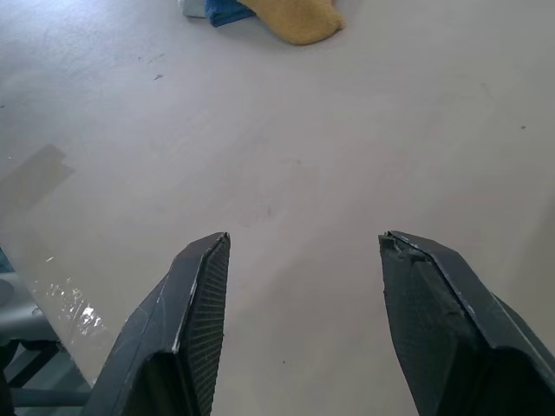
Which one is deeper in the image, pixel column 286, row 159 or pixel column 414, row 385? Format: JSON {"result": "pixel column 286, row 159"}
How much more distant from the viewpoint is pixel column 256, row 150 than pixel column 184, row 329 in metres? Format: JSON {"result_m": 0.170}
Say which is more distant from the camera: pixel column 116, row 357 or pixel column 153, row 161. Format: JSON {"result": "pixel column 153, row 161"}
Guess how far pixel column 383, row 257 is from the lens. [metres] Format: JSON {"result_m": 0.099}
